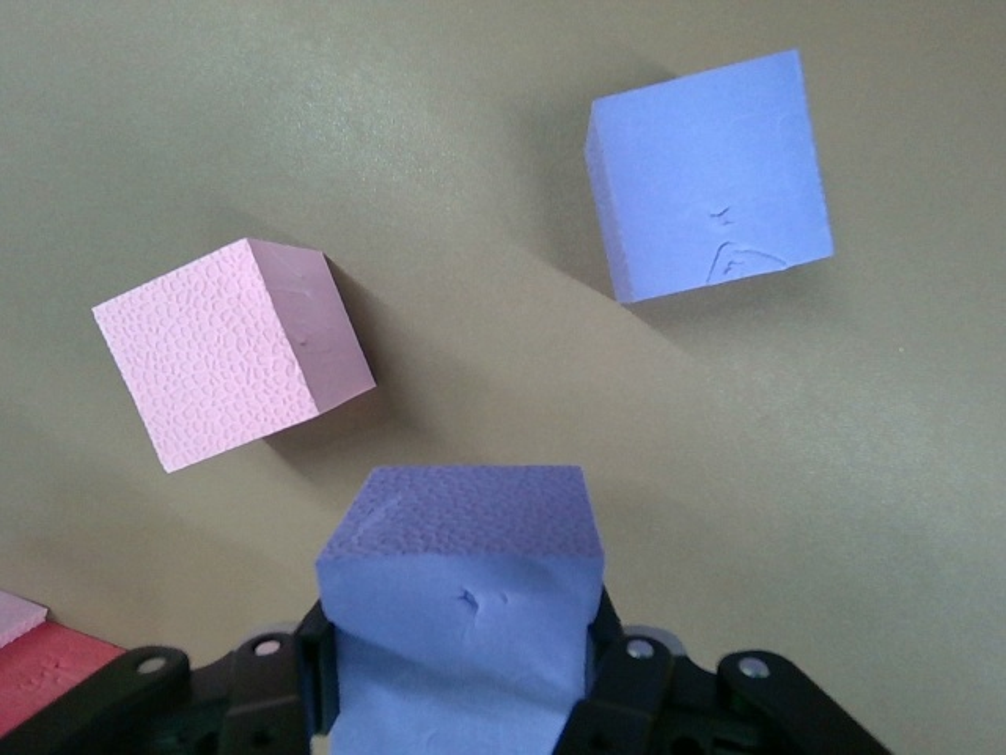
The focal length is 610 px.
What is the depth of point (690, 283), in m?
0.182
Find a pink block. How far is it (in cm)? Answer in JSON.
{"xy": [236, 346], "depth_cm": 19.6}
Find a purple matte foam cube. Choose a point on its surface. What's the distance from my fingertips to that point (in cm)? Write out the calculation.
Where the fingertips would meet: at (469, 614), depth ~ 16.4 cm
Purple matte foam cube: at (703, 158), depth ~ 17.7 cm
Forward = object depth - fingertip depth = 17.7 - 16.4 = 1.3 cm
Right of the fingertips ~ 6.8 cm
Down from the fingertips ~ -12.8 cm
Total distance = sqrt(forward**2 + right**2 + down**2) = sqrt(1.3**2 + 6.8**2 + (-12.8)**2) = 14.6 cm
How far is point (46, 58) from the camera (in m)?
0.253
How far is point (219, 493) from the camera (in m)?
0.271
